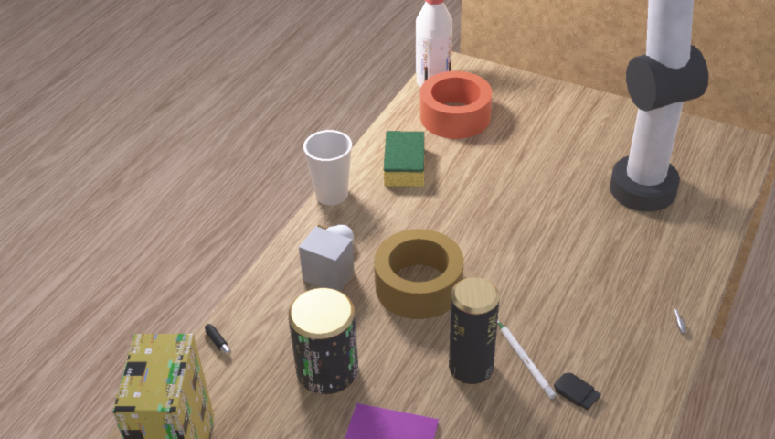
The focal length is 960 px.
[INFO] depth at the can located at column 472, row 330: 105.2 centimetres
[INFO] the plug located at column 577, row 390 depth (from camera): 110.2 centimetres
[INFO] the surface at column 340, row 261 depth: 120.5 centimetres
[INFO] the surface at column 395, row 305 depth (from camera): 119.4 centimetres
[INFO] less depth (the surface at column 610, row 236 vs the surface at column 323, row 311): the surface at column 323, row 311
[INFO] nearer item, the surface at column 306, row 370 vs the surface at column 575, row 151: the surface at column 306, row 370
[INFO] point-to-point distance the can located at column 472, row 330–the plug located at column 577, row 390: 15.3 centimetres
